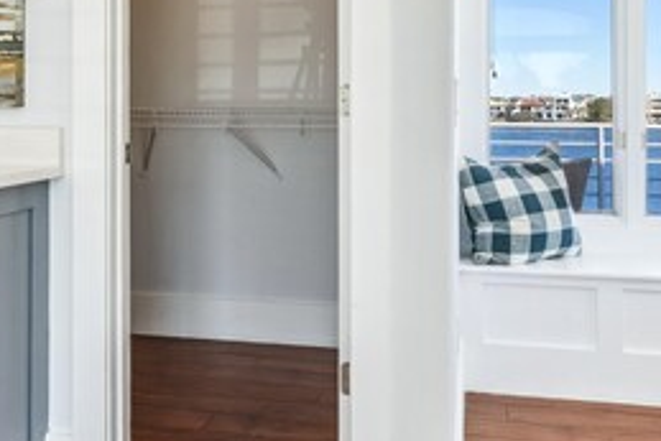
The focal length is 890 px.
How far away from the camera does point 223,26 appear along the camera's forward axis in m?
3.81

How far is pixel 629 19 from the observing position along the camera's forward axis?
3.63 meters

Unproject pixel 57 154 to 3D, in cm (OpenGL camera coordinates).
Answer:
(-71, 17, -225)

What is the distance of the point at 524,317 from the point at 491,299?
131 mm

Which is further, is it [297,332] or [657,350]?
[297,332]

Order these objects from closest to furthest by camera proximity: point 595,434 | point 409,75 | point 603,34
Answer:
point 409,75, point 595,434, point 603,34

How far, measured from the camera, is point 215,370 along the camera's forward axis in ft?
11.6

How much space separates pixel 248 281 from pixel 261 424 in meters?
1.08

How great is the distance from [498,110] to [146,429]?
6.38 ft

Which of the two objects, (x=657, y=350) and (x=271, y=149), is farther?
(x=271, y=149)

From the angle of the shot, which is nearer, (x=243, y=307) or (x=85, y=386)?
(x=85, y=386)

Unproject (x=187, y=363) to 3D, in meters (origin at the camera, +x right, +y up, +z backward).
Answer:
(-0.59, -0.57, -3.63)

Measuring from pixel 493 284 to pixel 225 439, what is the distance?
1129mm

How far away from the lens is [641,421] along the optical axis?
3113 millimetres

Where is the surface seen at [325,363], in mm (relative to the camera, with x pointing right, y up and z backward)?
(-30, -573, -3687)

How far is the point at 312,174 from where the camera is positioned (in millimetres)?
3860

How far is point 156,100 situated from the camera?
390cm

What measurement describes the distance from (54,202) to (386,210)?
87 cm

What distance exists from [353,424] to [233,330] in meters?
1.85

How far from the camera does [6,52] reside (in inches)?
88.8

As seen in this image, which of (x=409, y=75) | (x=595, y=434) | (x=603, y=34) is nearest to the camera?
(x=409, y=75)

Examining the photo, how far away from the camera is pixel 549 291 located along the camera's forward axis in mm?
3282

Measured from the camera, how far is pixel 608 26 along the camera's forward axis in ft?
12.1
